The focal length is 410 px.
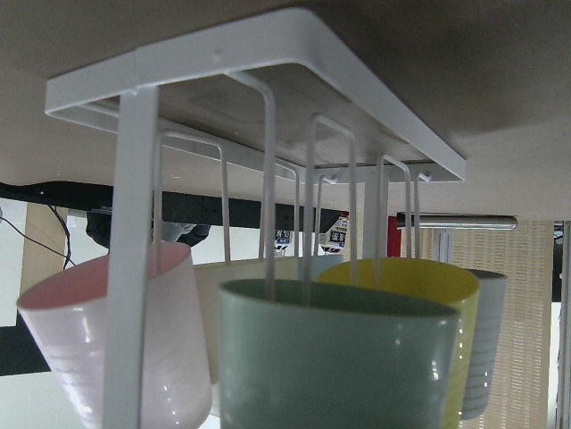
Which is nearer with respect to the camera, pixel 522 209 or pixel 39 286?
pixel 39 286

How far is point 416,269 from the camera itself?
0.222 metres

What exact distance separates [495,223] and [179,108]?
67.7 centimetres

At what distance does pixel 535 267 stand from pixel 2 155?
1396 millimetres

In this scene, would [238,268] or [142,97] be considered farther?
[238,268]

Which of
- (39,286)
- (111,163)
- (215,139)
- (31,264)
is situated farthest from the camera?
(31,264)

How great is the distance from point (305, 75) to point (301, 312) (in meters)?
0.094

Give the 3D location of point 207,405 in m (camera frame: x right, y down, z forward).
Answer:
(-0.038, 0.091, 0.202)

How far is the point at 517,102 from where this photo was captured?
0.562ft

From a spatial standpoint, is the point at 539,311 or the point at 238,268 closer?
the point at 238,268

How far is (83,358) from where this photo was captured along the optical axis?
161 mm

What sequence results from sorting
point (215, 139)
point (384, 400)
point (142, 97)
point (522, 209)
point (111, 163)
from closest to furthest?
point (384, 400) → point (142, 97) → point (215, 139) → point (111, 163) → point (522, 209)

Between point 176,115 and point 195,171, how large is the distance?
19.9cm

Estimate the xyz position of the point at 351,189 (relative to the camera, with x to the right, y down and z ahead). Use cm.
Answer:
(3.3, -1.3, 20.5)

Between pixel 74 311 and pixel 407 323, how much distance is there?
12.1 cm

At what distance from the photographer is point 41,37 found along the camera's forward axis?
140 mm

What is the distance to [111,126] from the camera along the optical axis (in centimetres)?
20.7

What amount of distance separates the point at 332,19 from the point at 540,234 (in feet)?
4.668

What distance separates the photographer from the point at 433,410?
11.3cm

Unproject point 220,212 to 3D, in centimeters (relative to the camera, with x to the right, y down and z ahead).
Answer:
(-10.9, -0.8, 69.5)

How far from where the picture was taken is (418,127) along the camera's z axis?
0.200 m

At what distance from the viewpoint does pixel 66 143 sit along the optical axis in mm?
317

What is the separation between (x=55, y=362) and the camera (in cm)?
16.7
